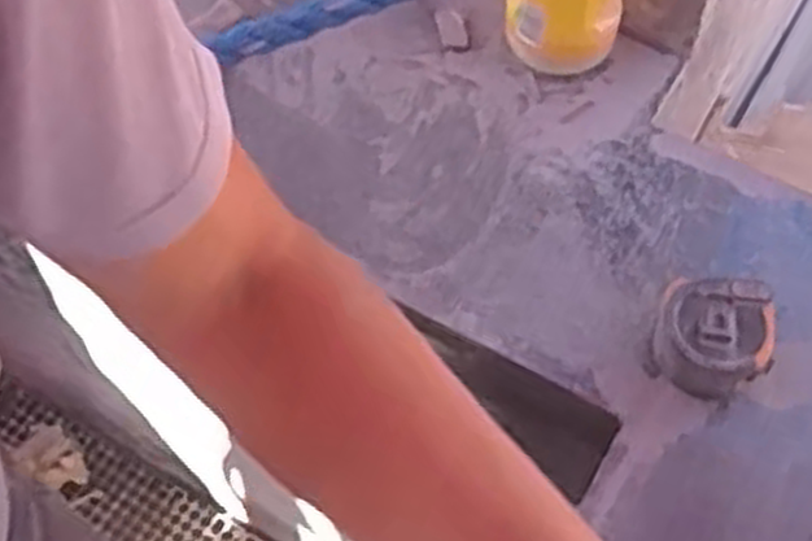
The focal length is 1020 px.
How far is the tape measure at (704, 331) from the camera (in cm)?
62.6
